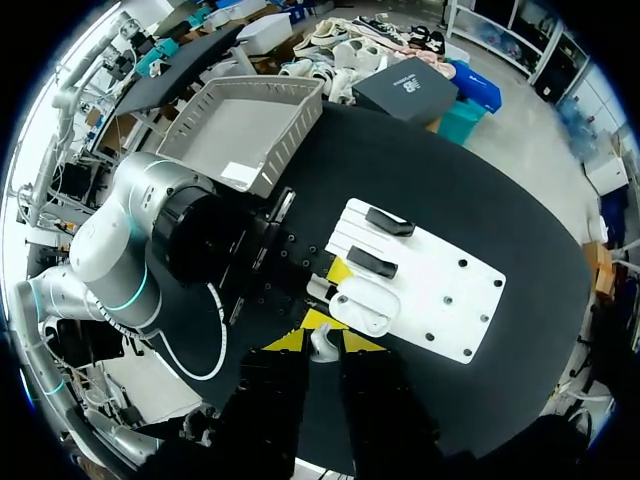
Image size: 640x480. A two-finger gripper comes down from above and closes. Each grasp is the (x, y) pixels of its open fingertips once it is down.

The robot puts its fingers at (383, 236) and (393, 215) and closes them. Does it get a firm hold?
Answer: Yes

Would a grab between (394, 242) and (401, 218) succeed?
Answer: Yes

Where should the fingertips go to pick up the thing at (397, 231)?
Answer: [[382, 239], [393, 212]]

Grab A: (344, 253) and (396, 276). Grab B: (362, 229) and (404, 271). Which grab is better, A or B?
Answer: A

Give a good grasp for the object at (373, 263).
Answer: [[364, 276], [377, 249]]

